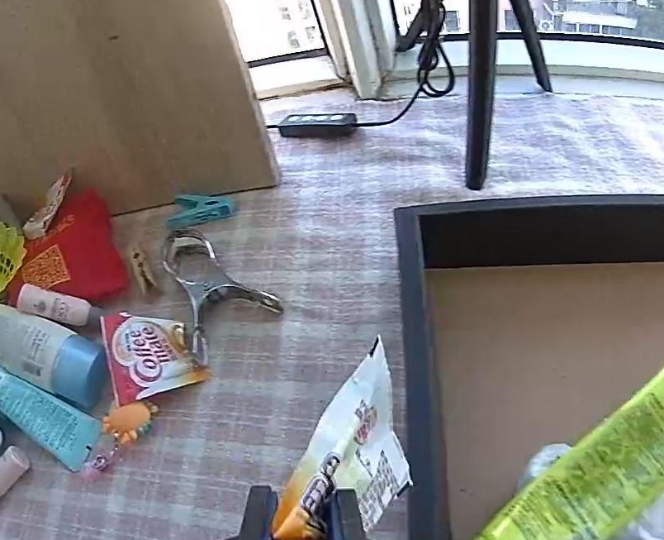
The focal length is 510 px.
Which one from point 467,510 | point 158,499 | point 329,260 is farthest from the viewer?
point 329,260

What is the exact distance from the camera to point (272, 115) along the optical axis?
1.501 ft

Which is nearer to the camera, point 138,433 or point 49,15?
point 138,433

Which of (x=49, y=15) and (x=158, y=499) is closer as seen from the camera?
(x=158, y=499)

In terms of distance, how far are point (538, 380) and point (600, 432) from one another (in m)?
0.06

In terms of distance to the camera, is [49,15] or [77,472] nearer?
[77,472]

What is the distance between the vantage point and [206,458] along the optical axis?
26.8 cm

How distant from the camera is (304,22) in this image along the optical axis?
446 millimetres

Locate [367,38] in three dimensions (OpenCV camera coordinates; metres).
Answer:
(0.033, -0.202, 0.409)

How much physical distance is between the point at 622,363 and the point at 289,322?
20.0 centimetres

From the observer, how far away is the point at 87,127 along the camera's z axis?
367mm

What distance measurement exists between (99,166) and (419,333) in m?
0.30

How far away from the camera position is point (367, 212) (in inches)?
14.05

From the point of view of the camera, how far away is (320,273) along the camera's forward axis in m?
0.33

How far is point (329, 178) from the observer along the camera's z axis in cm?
38.9

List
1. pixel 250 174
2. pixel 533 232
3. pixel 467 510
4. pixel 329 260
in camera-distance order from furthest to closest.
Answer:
pixel 250 174 → pixel 329 260 → pixel 533 232 → pixel 467 510

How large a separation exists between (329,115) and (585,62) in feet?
0.82

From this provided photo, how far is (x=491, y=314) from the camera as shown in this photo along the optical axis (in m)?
0.28

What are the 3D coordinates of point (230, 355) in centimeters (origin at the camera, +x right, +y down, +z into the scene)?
(-6.3, 5.2, 30.8)

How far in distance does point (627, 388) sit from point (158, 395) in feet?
0.92

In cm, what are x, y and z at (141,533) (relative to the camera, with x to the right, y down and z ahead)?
(-10.9, 14.6, 24.6)

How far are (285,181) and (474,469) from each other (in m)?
0.26

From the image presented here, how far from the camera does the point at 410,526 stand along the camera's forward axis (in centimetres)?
18.1
